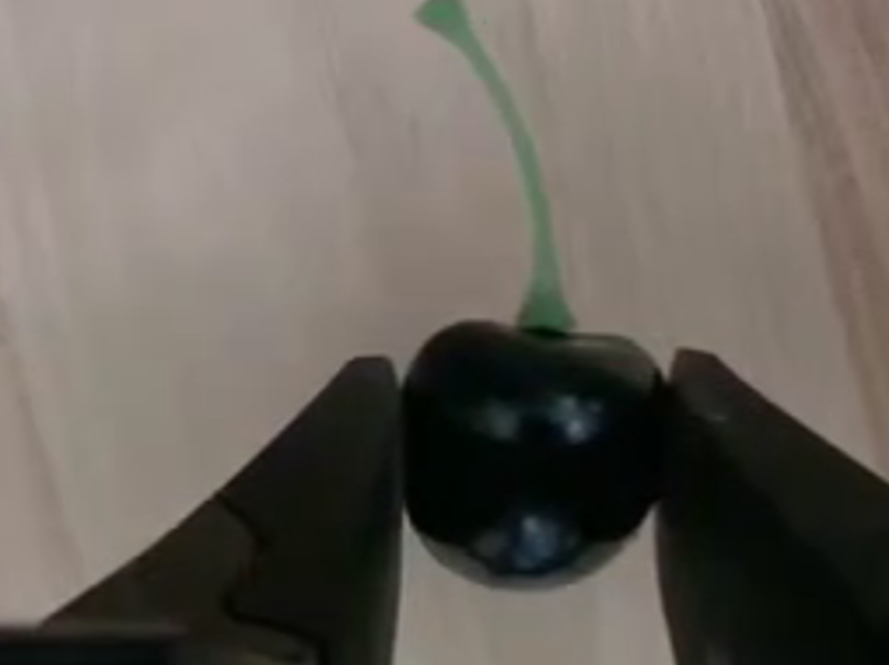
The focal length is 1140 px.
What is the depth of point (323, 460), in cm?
8.1
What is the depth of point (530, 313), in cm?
12.8
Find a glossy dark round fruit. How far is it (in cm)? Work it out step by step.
Location: (533, 404)
Endpoints: (522, 587), (539, 332)
Apparent span = √((539 − 522)² + (587 − 332)²) = 256 px
Physical span ≈ 2.2 cm
Distance = focal length × physical span ÷ apparent span = 1140 × 2.2 ÷ 256 = 9.8 cm
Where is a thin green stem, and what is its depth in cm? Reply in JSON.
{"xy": [442, 15], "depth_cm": 12.7}
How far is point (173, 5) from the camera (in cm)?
13.1
